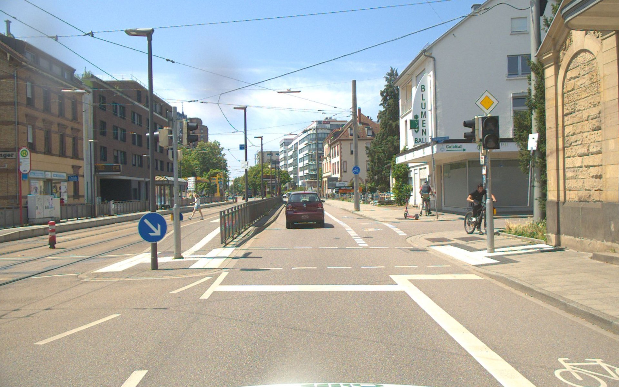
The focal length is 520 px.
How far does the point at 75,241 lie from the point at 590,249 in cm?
1763

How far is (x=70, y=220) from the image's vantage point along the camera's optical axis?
3034 centimetres

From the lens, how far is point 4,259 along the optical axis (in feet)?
47.1

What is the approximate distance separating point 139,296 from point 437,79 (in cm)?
2935

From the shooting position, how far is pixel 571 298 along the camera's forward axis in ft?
23.2

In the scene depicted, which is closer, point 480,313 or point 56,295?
point 480,313

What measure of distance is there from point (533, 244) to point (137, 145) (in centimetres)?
7188

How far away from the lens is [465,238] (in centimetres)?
1557

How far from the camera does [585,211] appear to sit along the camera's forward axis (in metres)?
11.2

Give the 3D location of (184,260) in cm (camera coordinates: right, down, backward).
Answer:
(-302, 154, -1208)

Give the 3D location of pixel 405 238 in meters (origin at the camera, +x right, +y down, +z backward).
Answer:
(2.94, 1.49, -16.84)

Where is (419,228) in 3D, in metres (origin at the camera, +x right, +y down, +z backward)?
(4.02, 1.39, -19.97)

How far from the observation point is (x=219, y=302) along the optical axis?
7.26 meters

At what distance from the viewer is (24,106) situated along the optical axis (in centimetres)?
4430

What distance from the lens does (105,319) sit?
6.42 meters

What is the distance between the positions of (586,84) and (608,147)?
1648 millimetres

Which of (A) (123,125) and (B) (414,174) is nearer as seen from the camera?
(B) (414,174)

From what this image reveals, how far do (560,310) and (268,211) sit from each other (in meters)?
28.9

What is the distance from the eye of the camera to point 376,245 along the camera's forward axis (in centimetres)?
1519

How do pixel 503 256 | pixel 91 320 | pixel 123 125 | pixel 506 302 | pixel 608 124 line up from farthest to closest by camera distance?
pixel 123 125, pixel 503 256, pixel 608 124, pixel 506 302, pixel 91 320

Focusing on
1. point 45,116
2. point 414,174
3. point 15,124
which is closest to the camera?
point 414,174

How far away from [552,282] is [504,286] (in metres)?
0.73

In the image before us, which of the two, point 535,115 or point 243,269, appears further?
point 535,115
